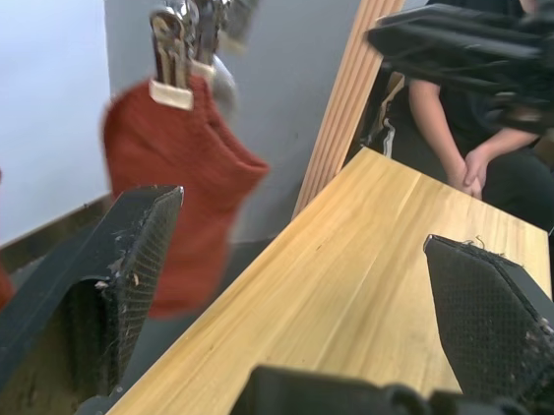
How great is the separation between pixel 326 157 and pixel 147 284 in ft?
1.74

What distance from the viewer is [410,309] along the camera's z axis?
35.7 centimetres

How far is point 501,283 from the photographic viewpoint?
7.6cm

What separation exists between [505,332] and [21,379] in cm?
8.3

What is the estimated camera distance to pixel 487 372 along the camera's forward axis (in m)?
0.08

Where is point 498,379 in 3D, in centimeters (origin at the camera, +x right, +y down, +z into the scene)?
(4.2, 3.3, 7.3)

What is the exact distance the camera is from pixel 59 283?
6.1cm

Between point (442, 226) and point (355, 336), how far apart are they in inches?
7.40

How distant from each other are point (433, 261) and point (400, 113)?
98.6 centimetres

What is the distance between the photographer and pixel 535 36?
0.16 m

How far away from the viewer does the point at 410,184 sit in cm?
50.6

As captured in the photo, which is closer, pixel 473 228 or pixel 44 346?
pixel 44 346

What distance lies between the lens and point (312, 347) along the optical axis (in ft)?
1.07

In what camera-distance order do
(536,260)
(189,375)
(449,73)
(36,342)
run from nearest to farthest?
(36,342)
(449,73)
(189,375)
(536,260)

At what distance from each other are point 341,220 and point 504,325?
0.39m

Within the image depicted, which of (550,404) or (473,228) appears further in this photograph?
(473,228)

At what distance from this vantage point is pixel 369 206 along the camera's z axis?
18.82 inches

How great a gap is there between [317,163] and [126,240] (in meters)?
0.57

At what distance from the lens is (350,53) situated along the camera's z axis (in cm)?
45.1

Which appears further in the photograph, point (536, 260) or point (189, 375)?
point (536, 260)

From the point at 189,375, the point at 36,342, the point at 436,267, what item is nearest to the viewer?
the point at 36,342

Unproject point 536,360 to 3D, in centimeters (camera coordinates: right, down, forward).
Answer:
(4.5, 2.6, 6.5)

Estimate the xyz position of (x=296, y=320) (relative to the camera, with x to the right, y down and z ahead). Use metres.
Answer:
(0.018, 0.101, 0.346)
